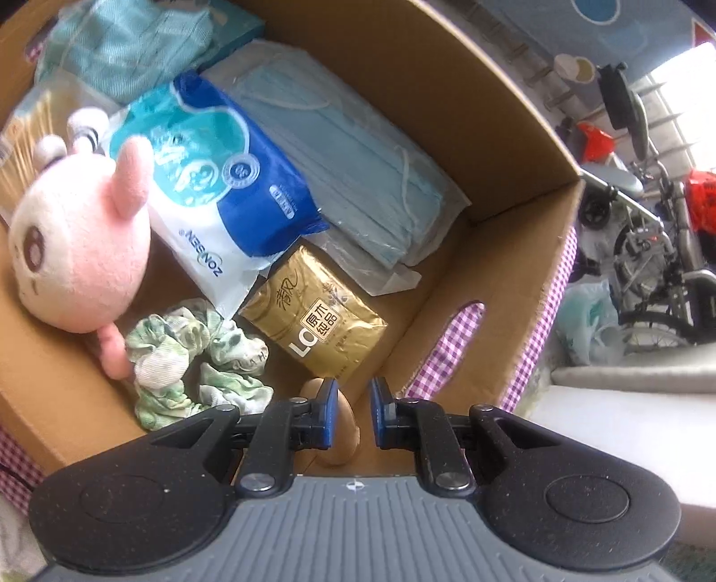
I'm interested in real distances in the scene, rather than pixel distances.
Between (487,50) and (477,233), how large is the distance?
141.5 centimetres

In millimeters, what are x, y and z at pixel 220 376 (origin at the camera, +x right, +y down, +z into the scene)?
(-68, 36, 157)

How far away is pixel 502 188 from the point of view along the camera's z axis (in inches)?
8.39

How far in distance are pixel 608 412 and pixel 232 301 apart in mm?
949

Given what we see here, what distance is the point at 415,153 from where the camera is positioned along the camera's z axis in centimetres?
22.2

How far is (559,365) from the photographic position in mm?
976

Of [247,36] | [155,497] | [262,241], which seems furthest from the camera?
[247,36]

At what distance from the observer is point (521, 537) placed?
0.04 meters

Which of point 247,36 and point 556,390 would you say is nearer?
point 247,36

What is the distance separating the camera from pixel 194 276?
6.06 inches

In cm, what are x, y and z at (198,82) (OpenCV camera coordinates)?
(-9.7, -13.7, 15.6)

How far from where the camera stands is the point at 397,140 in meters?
0.22

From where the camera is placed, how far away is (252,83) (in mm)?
190

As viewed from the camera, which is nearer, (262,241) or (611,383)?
(262,241)

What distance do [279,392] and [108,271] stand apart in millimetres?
118

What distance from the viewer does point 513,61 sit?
1.10 metres

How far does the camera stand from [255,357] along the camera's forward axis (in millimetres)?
165

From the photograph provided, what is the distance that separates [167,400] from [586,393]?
1.04m

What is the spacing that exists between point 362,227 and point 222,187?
0.09 meters

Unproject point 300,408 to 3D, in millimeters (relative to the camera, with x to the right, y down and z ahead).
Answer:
(-18, 33, 104)

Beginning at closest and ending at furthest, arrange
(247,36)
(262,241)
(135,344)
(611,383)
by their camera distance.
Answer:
(135,344), (262,241), (247,36), (611,383)

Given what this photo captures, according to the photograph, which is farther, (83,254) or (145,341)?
(145,341)

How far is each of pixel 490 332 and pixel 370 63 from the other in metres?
0.19
